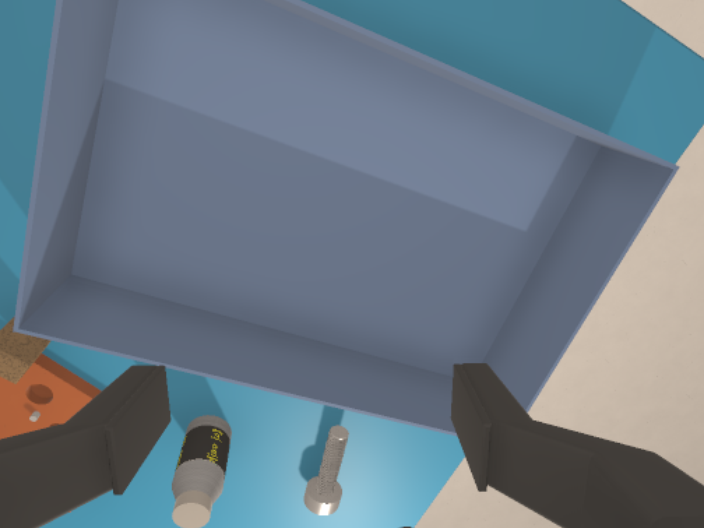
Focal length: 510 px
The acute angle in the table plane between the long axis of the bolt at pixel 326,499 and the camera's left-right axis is 78 deg.
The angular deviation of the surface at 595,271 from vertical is 0 deg.
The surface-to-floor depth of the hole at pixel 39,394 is 10 mm.
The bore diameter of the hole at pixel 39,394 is 22 mm.
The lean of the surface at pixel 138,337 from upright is 0 deg.
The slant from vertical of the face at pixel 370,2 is 90 deg.
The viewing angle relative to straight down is 23 deg.
